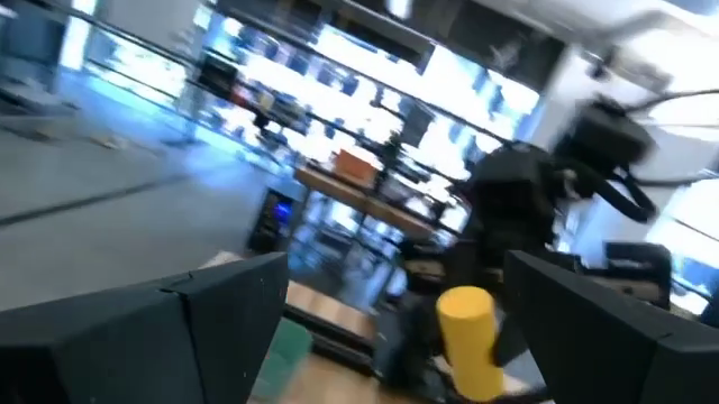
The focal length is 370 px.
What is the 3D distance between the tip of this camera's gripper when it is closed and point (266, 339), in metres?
0.042

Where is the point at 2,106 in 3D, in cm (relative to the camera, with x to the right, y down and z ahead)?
(-309.7, -86.0, 310.4)

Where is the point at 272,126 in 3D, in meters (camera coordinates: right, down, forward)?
(-1.087, -0.956, 4.358)

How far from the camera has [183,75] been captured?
428.8 cm

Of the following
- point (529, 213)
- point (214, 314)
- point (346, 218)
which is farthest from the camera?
point (346, 218)

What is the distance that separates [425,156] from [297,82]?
175.7 centimetres

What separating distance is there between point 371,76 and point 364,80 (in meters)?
0.090

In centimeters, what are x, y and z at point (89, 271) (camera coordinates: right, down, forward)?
(-137.6, 32.7, 181.0)

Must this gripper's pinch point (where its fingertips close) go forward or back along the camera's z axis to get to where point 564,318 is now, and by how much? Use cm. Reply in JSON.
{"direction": "back", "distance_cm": 3.1}

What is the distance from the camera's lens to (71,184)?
253.7cm

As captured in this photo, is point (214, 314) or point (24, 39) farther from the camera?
point (24, 39)

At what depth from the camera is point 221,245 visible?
8.573 ft

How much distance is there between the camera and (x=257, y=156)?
444.8 cm

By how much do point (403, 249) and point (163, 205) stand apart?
9.758ft

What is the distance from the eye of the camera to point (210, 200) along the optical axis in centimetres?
328.5

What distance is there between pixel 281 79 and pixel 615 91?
378.2 cm

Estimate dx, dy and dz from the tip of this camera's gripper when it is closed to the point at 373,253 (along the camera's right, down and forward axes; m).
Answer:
(0.074, 0.362, 2.837)

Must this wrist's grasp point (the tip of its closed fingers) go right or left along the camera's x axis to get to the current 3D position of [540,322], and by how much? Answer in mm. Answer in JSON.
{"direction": "right", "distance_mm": 33}

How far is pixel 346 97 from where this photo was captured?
429.9 centimetres

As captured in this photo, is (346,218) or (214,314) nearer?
(214,314)

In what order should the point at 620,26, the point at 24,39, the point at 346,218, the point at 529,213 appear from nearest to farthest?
the point at 529,213
the point at 346,218
the point at 24,39
the point at 620,26

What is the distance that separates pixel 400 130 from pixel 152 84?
3210 mm

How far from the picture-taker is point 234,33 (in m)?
4.242

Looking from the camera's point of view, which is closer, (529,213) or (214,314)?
(214,314)

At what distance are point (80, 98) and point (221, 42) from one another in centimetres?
170.4

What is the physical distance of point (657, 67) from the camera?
3.781 m

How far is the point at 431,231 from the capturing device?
6.042 ft
